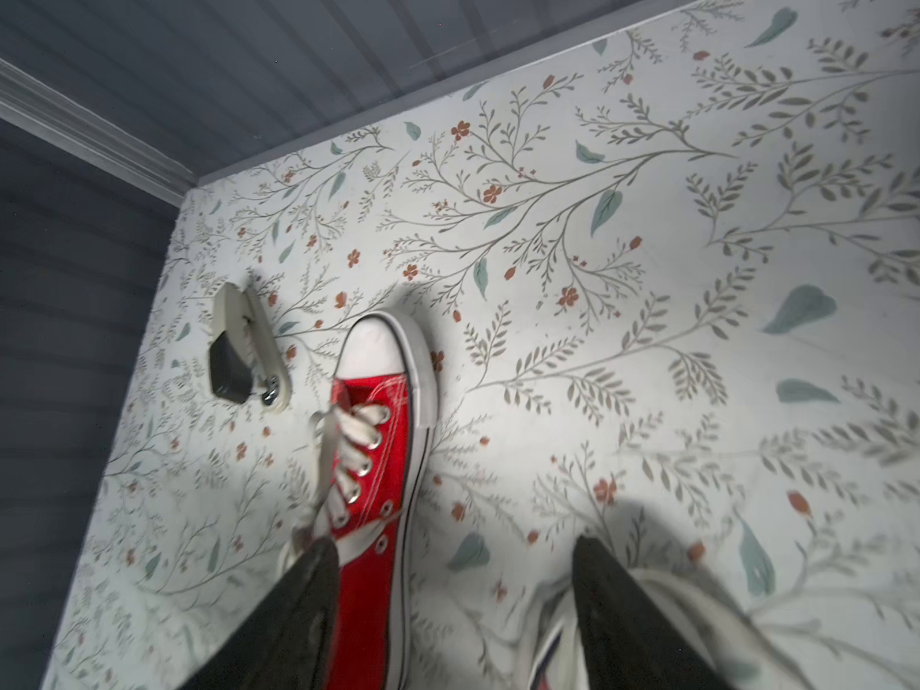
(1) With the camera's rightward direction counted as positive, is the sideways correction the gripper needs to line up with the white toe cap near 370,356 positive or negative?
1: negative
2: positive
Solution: 1
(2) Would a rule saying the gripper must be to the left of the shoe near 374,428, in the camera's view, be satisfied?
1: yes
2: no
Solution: 2
